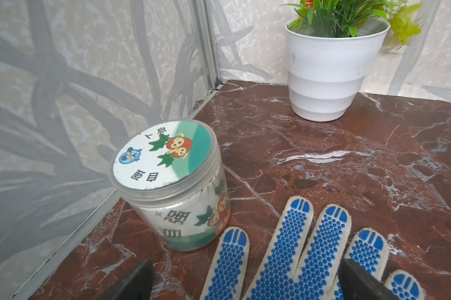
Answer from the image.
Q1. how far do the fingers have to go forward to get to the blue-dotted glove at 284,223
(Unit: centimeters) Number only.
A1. 8.3

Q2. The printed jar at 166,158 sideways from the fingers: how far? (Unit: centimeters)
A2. left by 5.8

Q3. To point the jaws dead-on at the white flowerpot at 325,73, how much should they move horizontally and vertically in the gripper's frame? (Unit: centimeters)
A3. right by 10.4, then up by 7.4

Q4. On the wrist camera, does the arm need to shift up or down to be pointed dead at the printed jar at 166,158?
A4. up

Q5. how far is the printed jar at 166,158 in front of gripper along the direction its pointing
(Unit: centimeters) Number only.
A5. 6.9

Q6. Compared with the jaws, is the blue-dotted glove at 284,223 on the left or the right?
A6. right

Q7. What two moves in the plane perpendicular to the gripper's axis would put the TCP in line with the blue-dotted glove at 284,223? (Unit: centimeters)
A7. right by 4.0, then down by 4.8

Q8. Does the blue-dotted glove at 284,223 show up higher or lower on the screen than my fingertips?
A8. higher

